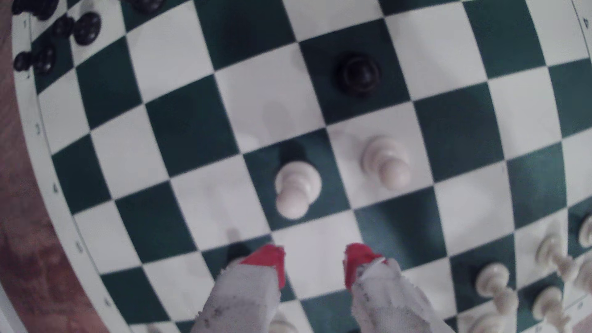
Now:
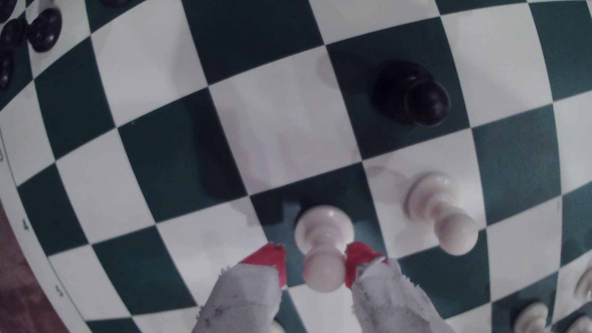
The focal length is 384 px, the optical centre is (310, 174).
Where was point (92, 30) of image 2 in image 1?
[127, 31]
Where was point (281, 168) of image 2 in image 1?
[265, 132]
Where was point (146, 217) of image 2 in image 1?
[162, 173]
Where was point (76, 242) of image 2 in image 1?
[100, 199]
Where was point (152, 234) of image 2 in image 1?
[166, 188]
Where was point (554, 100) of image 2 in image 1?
[488, 79]
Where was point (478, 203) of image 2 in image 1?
[424, 162]
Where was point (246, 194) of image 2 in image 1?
[239, 153]
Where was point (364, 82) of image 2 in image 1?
[326, 68]
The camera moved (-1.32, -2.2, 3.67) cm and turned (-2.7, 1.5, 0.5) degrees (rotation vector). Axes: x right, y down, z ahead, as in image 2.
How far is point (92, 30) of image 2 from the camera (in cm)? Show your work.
In image 1: (127, 31)
Lens distortion: too large to triangulate
Depth by eye: about 9.7 cm
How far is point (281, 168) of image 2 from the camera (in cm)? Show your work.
In image 1: (265, 132)
Lens distortion: small
Without the rotation = (265, 132) rotated by (2.7, -1.5, -0.5) degrees = (254, 114)
Disparity in y = 114 - 168 = -54 px
Pixels from centre = 114 - 174 = -60 px
Depth = (focal length * move down - pixels from centre * move ahead) / disparity = (384 * (-2.2) - (-60) * 3.67) / (-54) = (-844.8 - (-220.2)) / (-54) = -624.6 / (-54) = 11.6 cm
